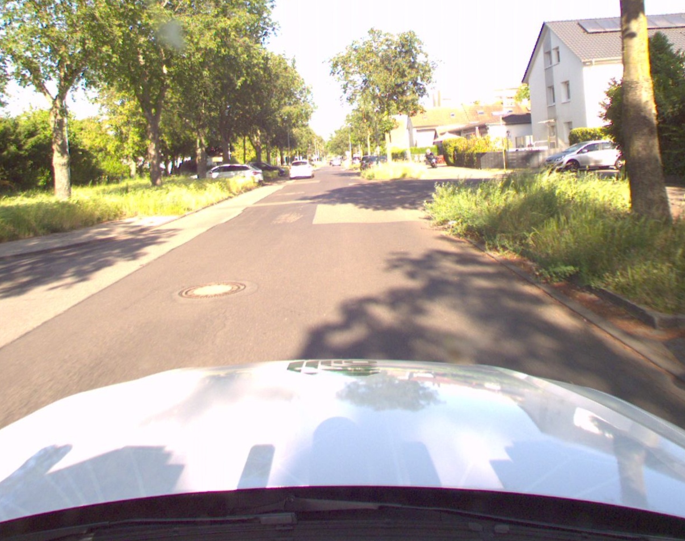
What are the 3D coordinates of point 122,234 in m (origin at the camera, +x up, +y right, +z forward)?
(0.86, -5.25, 13.08)

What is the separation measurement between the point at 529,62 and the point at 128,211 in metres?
35.5

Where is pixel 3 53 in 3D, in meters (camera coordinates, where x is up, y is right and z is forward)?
(5.26, -8.48, 12.65)

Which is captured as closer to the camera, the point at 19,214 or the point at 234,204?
the point at 19,214

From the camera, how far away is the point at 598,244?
6470 millimetres

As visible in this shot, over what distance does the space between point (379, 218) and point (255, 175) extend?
2220 cm

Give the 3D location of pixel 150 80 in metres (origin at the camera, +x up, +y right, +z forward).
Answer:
(8.02, -8.39, 22.51)

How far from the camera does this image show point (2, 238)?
1241cm

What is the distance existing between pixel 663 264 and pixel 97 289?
6361 millimetres

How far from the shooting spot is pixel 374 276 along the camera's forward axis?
23.1ft

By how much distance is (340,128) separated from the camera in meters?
73.4

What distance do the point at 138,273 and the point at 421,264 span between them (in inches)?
159

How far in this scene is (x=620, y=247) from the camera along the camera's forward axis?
6.17 meters

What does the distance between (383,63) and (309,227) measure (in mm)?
26299

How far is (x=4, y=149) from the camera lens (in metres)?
27.6

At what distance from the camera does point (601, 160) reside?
86.5ft

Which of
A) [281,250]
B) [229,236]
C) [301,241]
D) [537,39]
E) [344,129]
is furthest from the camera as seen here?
[344,129]

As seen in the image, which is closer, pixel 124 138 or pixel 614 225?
pixel 614 225

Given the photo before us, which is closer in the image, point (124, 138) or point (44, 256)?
point (44, 256)

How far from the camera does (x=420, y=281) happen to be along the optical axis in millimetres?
6634

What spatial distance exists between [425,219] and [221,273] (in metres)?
6.40

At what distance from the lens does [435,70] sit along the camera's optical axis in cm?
3383

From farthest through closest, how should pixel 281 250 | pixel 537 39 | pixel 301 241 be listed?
1. pixel 537 39
2. pixel 301 241
3. pixel 281 250
